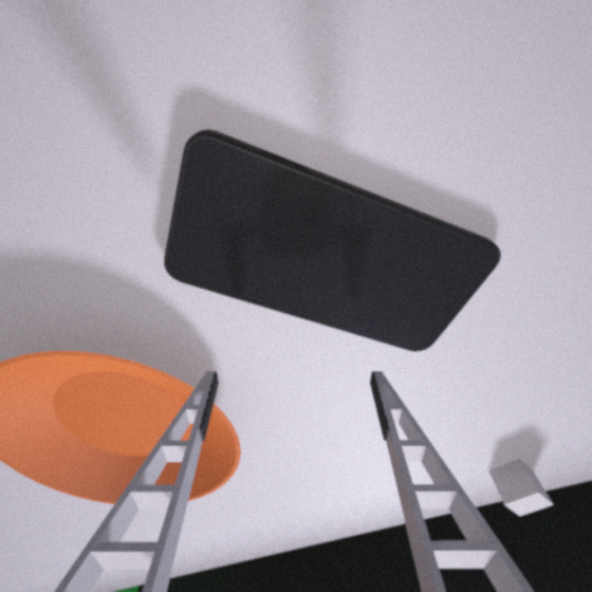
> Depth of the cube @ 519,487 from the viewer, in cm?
Approximately 25.2 centimetres.
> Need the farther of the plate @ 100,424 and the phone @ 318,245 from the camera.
It would be the plate.
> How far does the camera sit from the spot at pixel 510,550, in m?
Around 0.440 metres.
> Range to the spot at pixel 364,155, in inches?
Depth: 5.5 inches.
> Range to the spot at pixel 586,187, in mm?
The spot at pixel 586,187 sits about 147 millimetres away.
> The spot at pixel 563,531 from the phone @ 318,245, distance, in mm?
I get 529 millimetres.
